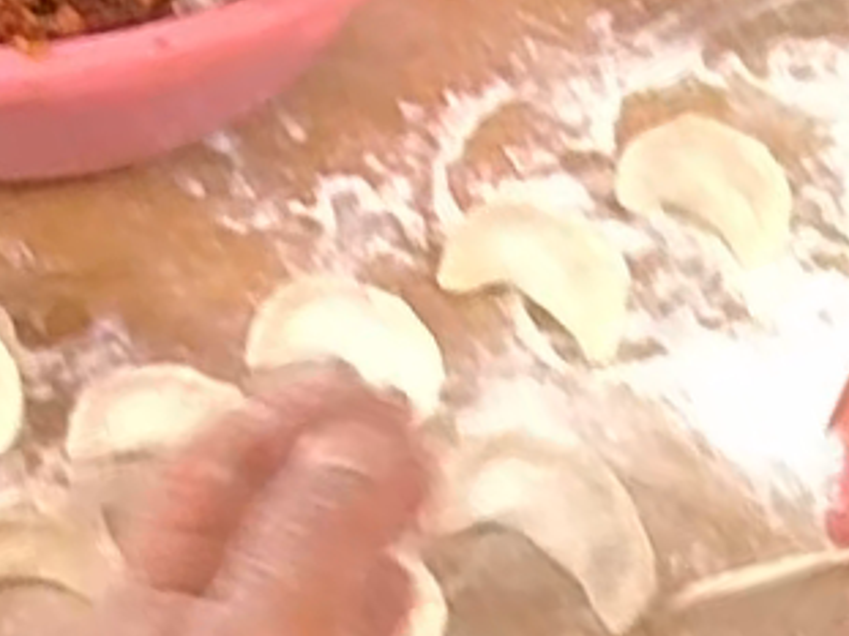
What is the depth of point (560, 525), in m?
0.41
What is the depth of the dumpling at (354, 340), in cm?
47.6
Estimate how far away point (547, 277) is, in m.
0.48
